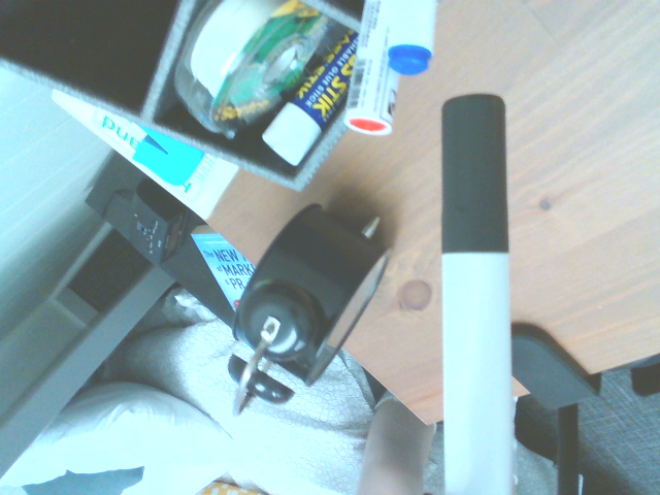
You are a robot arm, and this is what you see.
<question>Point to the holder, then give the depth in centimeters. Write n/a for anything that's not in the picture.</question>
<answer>(62, 78), 25.3 cm</answer>
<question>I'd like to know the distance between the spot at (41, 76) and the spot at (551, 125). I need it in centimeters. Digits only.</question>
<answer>22.5</answer>
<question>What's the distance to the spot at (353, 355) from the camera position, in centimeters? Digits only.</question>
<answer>46.3</answer>
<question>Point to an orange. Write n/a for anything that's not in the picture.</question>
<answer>n/a</answer>
